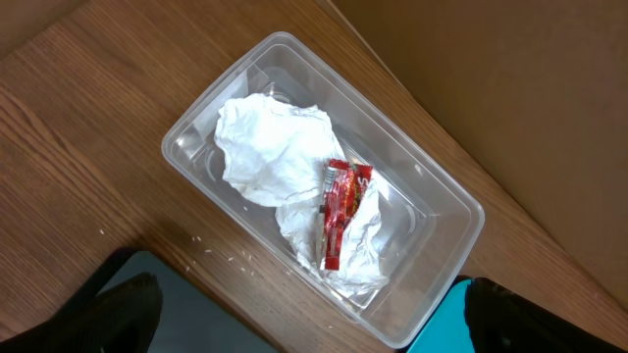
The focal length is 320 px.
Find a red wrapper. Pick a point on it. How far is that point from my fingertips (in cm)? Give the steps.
Where the fingertips would meet: pixel (312, 290), depth ≈ 9.5 cm
Red wrapper: pixel (339, 210), depth ≈ 38.8 cm
Forward = object depth − fingertip depth = 38.8 − 9.5 = 29.3 cm
Right of the fingertips ≈ 2.9 cm
Down from the fingertips ≈ 0.6 cm
Straight-line distance = √(forward² + right² + down²) = √(29.3² + 2.9² + 0.6²) = 29.4 cm
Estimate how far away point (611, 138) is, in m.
0.321
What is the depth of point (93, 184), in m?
0.369
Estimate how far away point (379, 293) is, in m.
0.415
